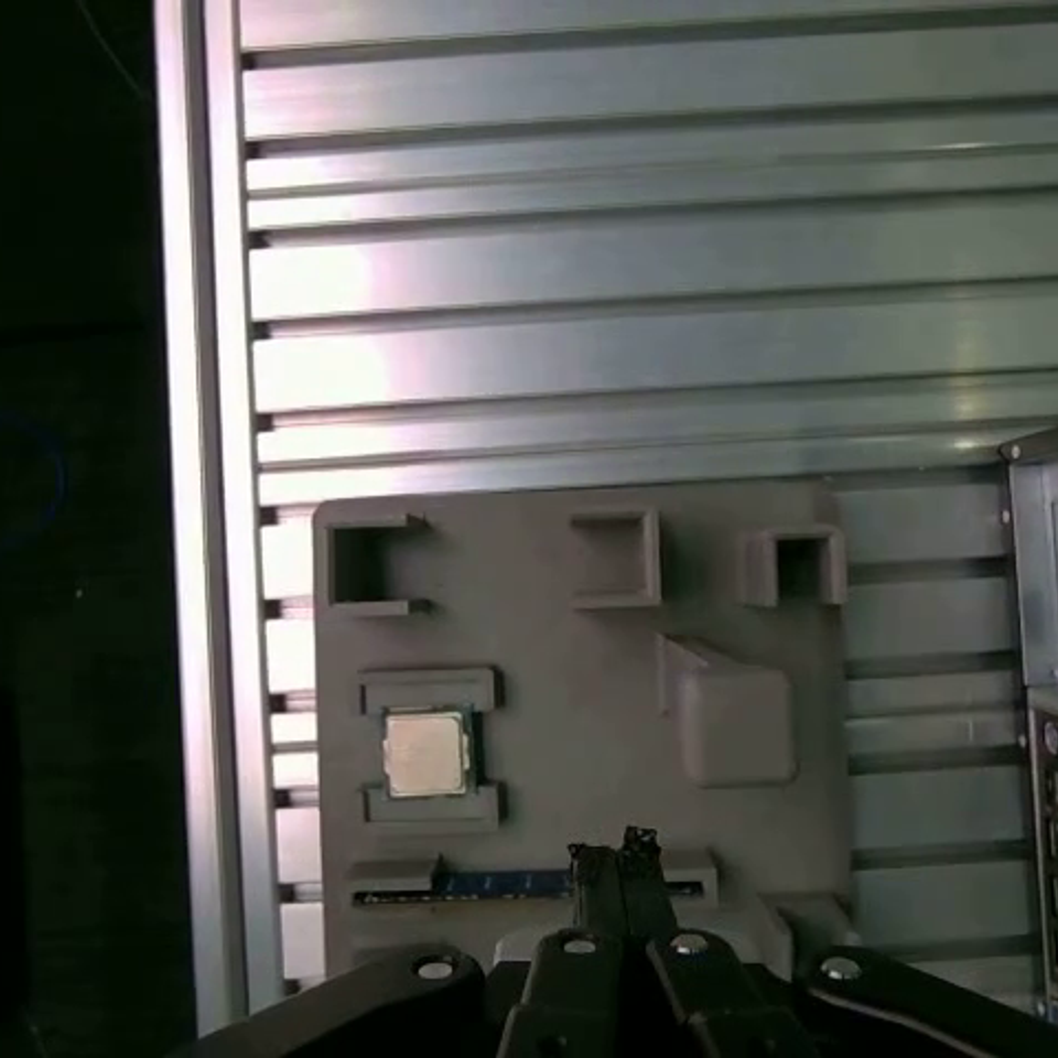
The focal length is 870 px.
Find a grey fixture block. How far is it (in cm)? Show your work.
Location: (779, 560)
Edge pixels: (740, 568), (844, 564)
Apparent size = √((844 - 740)² + (568 - 564)²) = 104 px
Real size ≈ 4.0 cm
Depth = focal length × real size / apparent size = 870 × 4.0 / 104 = 33.5 cm
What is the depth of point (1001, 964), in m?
0.36
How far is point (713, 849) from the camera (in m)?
0.36
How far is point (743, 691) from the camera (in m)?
0.22
